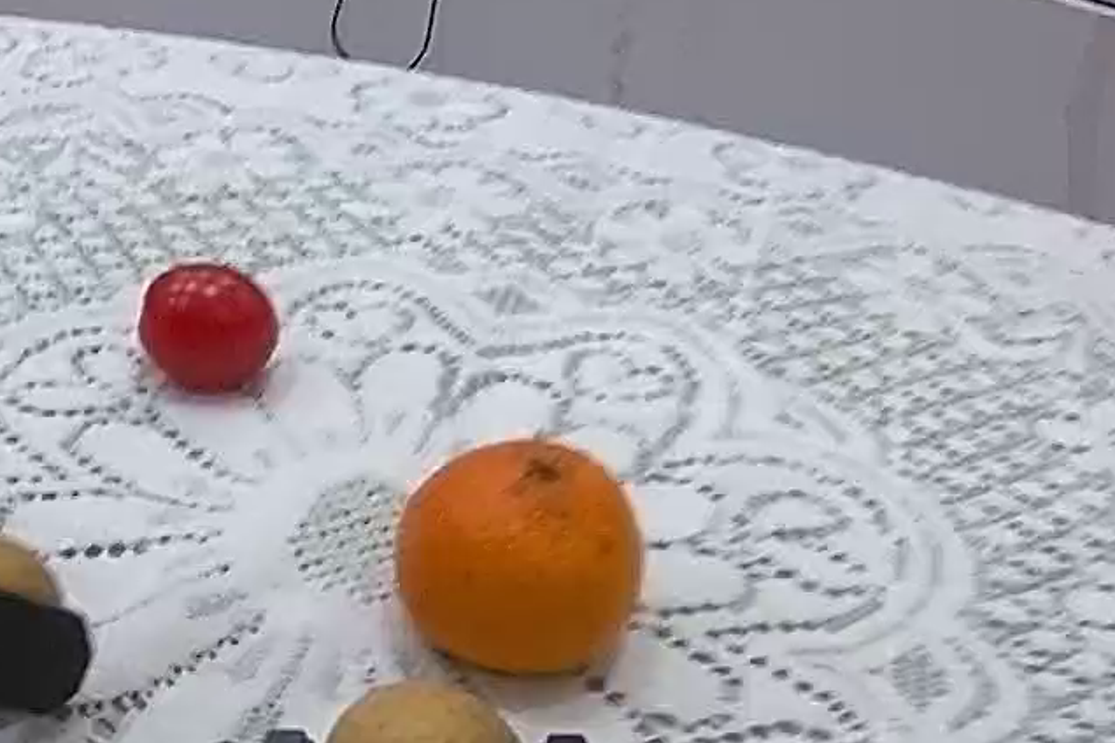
Question: If the arm swaps the places of the red tomato at (x=200, y=323) and the orange at (x=521, y=544), which way does the orange at (x=521, y=544) travel in the image, right or left?
a) right
b) left
Answer: b) left

Question: Which direction, right or left, should a viewer glance to move from the orange at (x=521, y=544) over to the red tomato at (x=200, y=323) in this picture?
a) right
b) left
Answer: b) left

